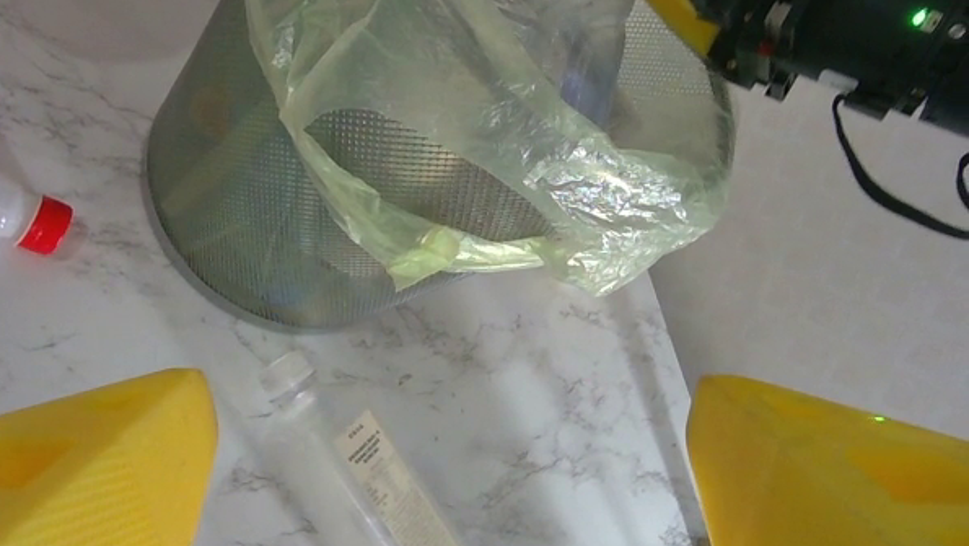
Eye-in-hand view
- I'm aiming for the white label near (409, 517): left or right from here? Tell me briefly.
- Looks like left.
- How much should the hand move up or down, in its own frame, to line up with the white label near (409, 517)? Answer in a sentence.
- Go 0.269 meters down.
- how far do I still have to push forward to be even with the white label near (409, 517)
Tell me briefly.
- Roughly 0.164 meters.
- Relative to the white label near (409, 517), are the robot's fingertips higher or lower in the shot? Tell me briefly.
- The robot's fingertips are higher in the shot.
